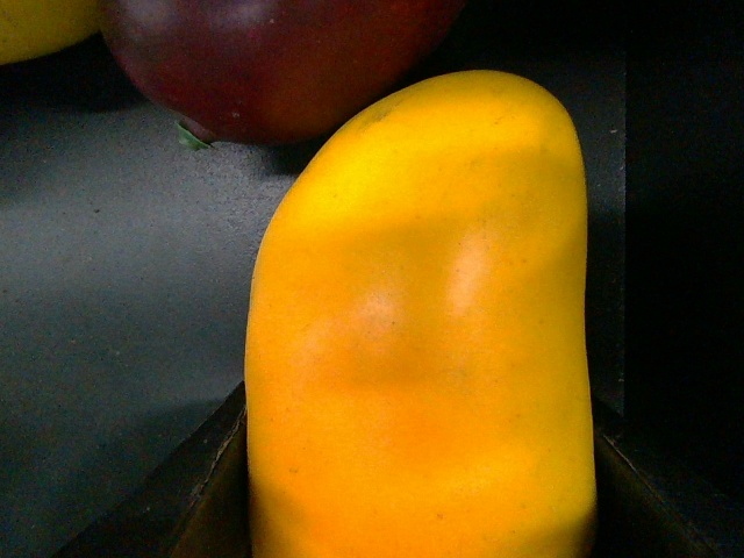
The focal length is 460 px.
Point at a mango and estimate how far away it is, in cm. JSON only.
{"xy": [419, 336], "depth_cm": 6.3}
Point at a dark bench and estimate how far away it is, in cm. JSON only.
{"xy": [105, 290], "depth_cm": 11.8}
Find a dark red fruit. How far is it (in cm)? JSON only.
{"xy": [280, 57], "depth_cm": 6.5}
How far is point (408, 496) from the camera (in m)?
0.062
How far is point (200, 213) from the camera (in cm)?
11.5
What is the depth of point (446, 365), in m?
0.063
